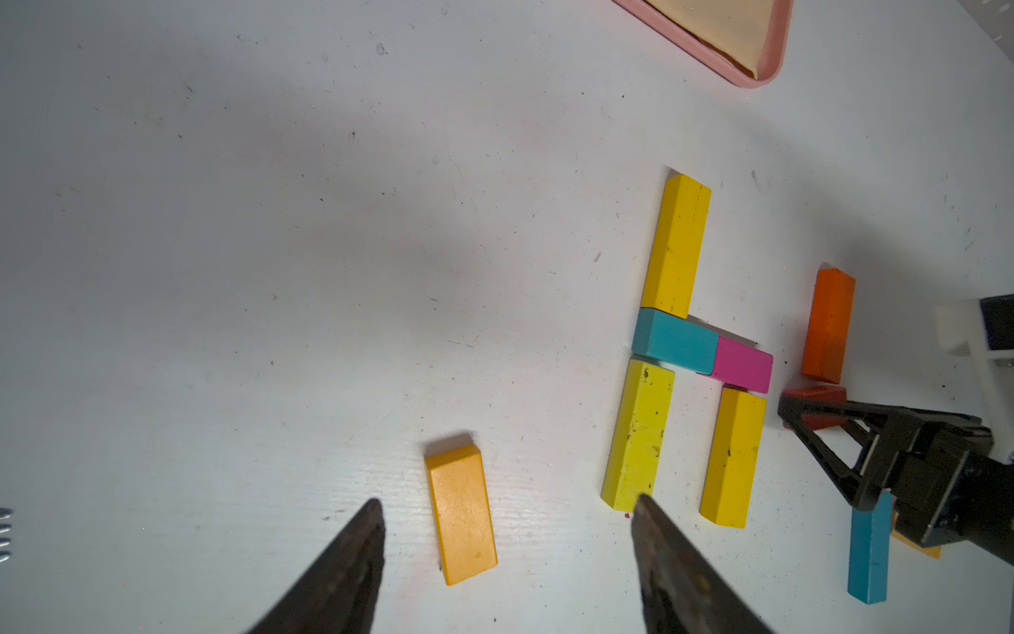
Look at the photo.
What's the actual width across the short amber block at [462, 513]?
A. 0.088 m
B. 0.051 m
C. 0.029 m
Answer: C. 0.029 m
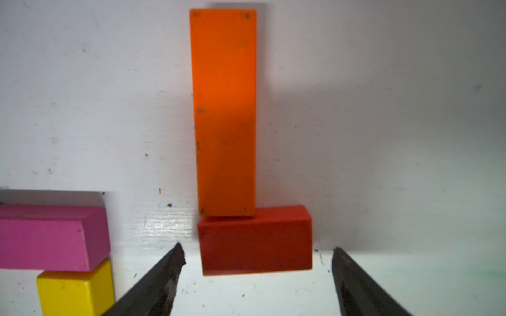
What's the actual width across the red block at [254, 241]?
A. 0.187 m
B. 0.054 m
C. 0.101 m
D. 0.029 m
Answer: D. 0.029 m
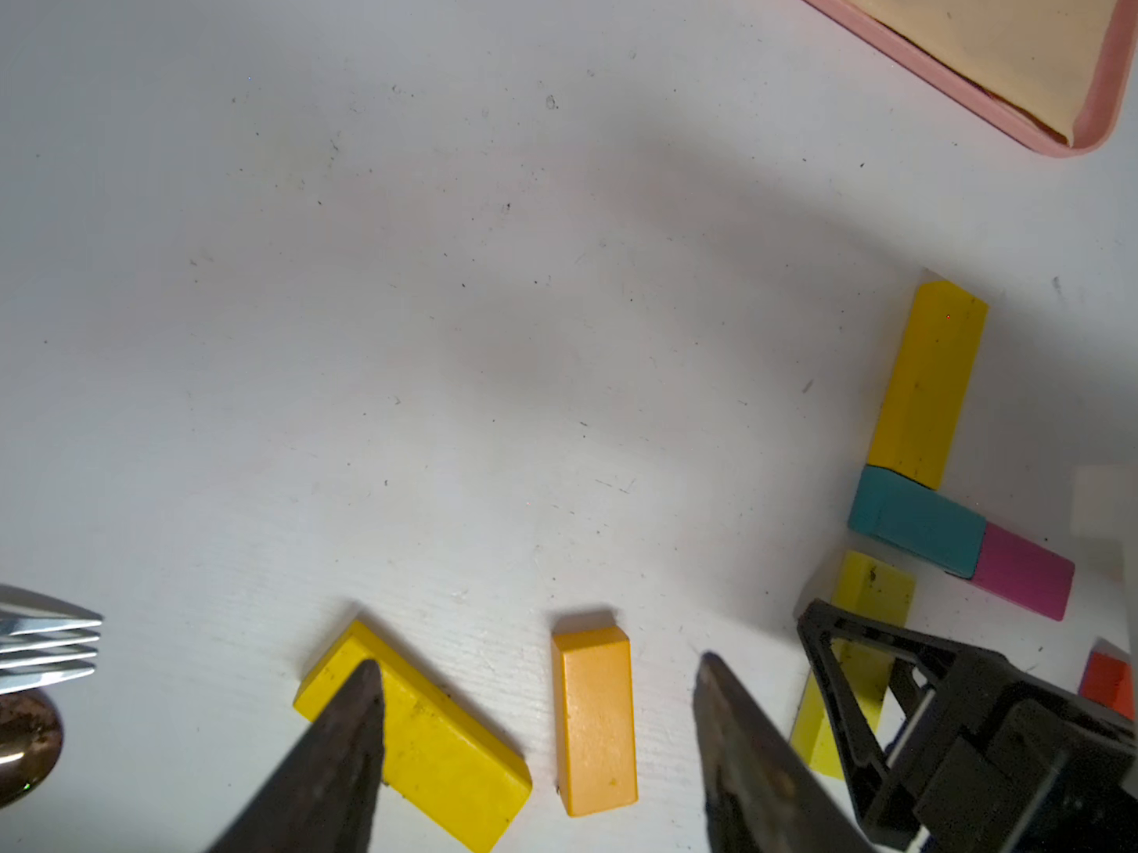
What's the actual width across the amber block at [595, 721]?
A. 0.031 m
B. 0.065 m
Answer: A. 0.031 m
